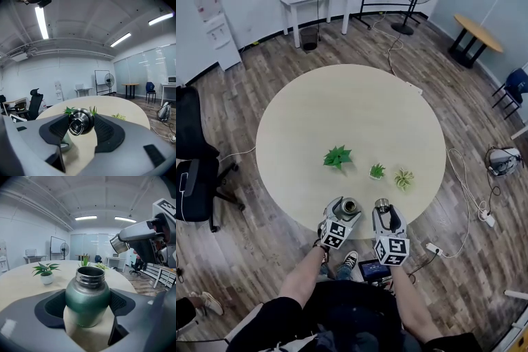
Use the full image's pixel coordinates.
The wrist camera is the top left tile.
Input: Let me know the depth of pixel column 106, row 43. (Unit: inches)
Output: Approx. 105.5 inches.
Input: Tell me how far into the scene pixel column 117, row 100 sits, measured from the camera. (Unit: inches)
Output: Approx. 23.6 inches.
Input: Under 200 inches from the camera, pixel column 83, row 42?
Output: Yes.
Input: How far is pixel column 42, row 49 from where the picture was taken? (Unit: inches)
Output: Approx. 67.6 inches.
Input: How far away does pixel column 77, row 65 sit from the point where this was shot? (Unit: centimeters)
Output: Approx. 275.0 centimeters.
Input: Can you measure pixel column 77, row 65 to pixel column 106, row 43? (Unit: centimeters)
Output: Approx. 236.6 centimeters.
